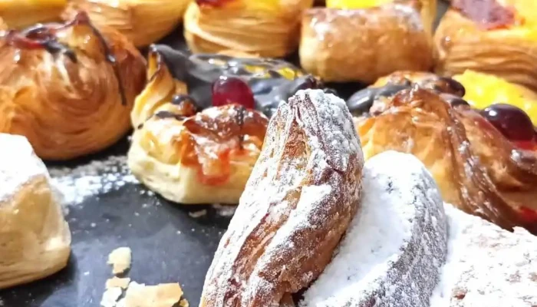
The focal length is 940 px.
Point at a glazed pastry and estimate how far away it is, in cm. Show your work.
Position in the image: (191, 143)
Endpoints: (136, 100), (245, 183)
Size in pixels = √((245 - 136)² + (183 - 100)²) = 137 px
Actual size ≈ 5.5 cm
Distance from the camera = focal length × actual size / size in pixels = 940 × 5.5 / 137 = 37.7 cm
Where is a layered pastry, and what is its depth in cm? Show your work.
Position in the image: (290, 205)
Endpoints: (242, 305), (340, 100)
Size in pixels = √((340 - 242)² + (305 - 100)²) = 227 px
Actual size ≈ 6.6 cm
Distance from the camera = focal length × actual size / size in pixels = 940 × 6.6 / 227 = 27.3 cm
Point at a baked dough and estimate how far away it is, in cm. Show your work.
Position in the image: (364, 42)
Endpoints: (300, 45), (430, 39)
Size in pixels = √((430 - 300)² + (45 - 39)²) = 130 px
Actual size ≈ 6.1 cm
Distance from the camera = focal length × actual size / size in pixels = 940 × 6.1 / 130 = 44.1 cm
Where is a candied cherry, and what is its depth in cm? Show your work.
Position in the image: (510, 121)
Endpoints: (485, 108), (534, 135)
Size in pixels = √((534 - 485)² + (135 - 108)²) = 56 px
Actual size ≈ 2.1 cm
Distance from the camera = focal length × actual size / size in pixels = 940 × 2.1 / 56 = 35.2 cm
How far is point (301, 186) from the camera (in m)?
0.28
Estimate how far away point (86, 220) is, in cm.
37.4
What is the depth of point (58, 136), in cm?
39.6
